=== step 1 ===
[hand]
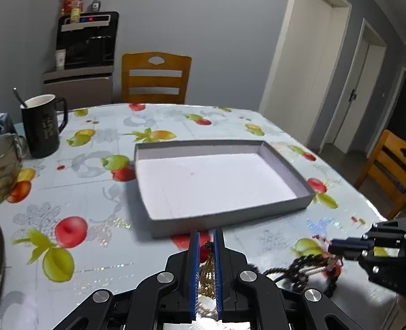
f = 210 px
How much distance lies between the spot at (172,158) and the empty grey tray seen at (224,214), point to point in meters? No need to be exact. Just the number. 0.19
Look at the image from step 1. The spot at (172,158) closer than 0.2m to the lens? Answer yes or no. no
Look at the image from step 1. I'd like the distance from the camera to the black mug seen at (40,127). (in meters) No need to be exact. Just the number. 0.32
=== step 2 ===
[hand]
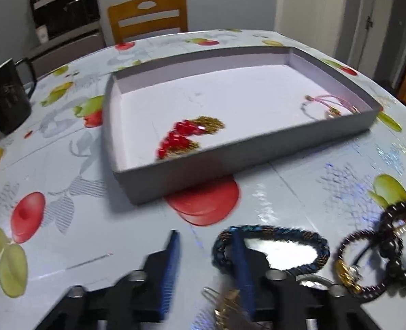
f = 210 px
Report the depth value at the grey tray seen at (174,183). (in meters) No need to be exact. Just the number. 0.14
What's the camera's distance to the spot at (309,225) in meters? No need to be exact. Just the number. 0.13
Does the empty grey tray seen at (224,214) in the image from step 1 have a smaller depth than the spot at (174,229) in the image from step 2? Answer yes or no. no
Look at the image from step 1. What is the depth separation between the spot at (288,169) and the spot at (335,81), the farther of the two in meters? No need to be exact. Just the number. 1.57
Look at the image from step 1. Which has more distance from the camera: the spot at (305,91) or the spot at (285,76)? spot at (305,91)
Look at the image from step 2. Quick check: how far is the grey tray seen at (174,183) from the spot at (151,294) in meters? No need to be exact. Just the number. 0.08
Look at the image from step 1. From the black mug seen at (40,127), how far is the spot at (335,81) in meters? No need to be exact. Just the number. 2.67
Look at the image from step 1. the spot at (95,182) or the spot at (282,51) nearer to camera spot at (95,182)
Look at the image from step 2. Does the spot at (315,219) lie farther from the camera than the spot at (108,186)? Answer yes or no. no
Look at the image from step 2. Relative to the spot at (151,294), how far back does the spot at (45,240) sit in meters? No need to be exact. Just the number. 0.06
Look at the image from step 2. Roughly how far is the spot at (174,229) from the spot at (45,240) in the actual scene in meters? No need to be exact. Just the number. 0.11
